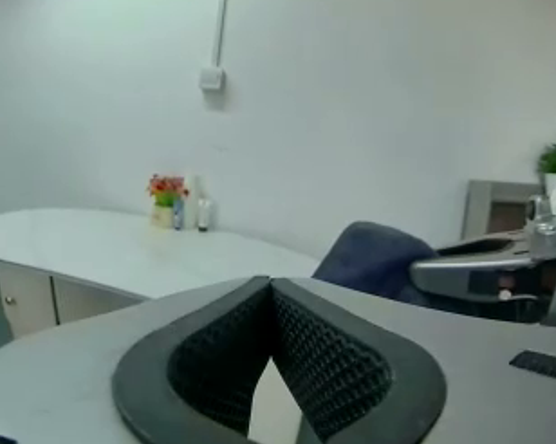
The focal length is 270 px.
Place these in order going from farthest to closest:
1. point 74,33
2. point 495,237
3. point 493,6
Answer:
point 74,33
point 493,6
point 495,237

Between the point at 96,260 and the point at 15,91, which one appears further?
the point at 15,91

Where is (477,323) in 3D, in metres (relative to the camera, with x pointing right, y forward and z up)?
(0.064, 0.081, -0.037)

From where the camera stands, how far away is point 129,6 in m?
0.87

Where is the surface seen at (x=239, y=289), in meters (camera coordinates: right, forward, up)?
(-0.015, 0.107, -0.026)

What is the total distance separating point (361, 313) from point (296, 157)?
3.028ft

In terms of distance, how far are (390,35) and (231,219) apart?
0.94 m

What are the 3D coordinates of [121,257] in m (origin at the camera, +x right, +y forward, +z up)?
(-0.425, 0.706, -0.114)

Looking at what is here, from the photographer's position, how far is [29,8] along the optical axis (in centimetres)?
90.3

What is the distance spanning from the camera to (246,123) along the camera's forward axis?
0.96 meters

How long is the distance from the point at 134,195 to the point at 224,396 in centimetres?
116.4

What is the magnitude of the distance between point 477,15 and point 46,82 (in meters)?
2.07

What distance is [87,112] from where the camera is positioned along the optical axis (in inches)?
40.09

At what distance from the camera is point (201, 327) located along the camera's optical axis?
0.08 m

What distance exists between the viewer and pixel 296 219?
103.3cm

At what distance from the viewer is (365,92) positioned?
892 millimetres

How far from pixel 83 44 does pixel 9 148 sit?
0.78 meters

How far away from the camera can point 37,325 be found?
676 millimetres

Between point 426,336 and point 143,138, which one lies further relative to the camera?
point 143,138

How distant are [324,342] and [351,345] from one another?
12mm

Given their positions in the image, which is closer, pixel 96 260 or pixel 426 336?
pixel 426 336

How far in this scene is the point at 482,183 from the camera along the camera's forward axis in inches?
33.27

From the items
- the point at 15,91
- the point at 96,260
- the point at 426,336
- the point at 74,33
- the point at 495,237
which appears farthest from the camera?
the point at 15,91
